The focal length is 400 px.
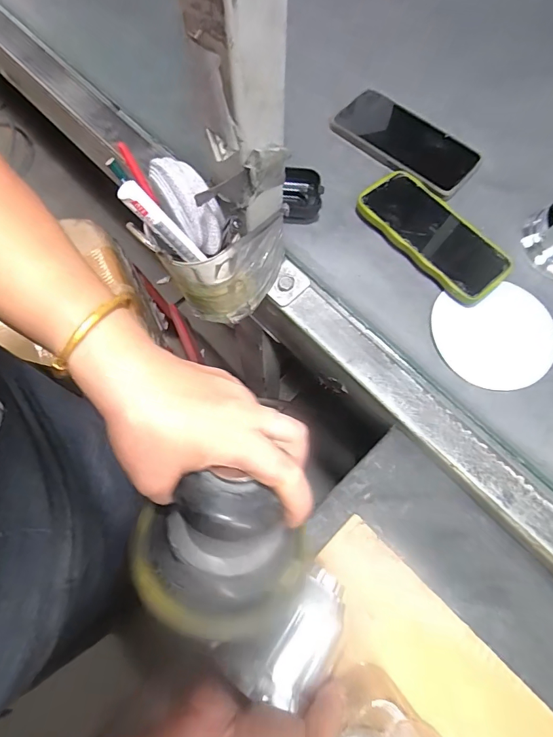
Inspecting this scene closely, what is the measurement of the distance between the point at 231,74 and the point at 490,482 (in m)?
0.349

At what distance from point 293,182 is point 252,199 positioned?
0.524ft

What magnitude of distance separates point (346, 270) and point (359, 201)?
3.08 inches

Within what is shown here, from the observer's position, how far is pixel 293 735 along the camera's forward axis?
0.686 ft

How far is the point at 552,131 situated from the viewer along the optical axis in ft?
1.683

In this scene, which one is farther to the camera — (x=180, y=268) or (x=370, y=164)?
(x=370, y=164)

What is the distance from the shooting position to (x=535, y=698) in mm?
302

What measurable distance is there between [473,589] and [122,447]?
0.996 feet

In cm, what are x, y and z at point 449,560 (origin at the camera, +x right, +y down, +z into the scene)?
(14.4, 16.1, 33.7)

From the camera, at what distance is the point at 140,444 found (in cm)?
21.0

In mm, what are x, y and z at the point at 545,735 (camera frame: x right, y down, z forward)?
(194, 264, 290)

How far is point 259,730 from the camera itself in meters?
0.206

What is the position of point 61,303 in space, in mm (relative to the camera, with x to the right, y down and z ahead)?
(-118, -36, 221)

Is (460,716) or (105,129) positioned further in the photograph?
(105,129)

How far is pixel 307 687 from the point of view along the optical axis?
0.242 metres

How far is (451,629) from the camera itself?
0.317 metres

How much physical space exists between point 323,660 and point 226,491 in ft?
0.434

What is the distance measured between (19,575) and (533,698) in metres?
0.366

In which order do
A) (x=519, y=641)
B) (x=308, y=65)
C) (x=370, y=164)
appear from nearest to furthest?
1. (x=519, y=641)
2. (x=370, y=164)
3. (x=308, y=65)

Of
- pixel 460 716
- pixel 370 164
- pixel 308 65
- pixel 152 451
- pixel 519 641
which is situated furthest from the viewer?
pixel 308 65

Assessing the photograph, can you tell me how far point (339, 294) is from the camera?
406 millimetres

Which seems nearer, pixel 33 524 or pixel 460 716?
pixel 33 524

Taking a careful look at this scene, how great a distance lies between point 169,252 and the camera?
1.055 feet
